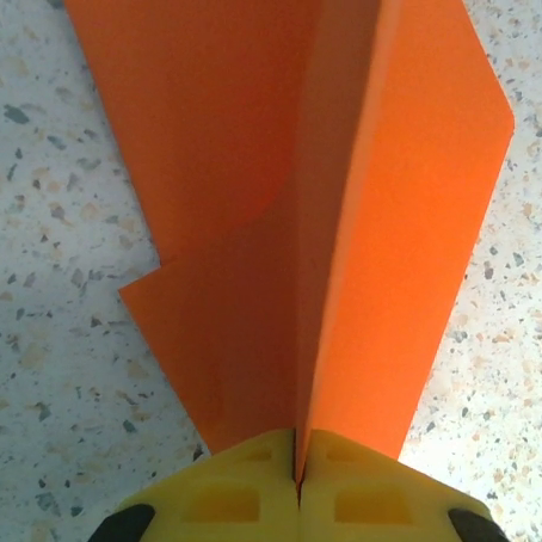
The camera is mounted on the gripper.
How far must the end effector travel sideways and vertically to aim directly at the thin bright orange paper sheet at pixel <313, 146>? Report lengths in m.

0.002 metres right and 0.053 metres up

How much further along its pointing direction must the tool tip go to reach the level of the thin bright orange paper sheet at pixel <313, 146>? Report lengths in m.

about 0.042 metres

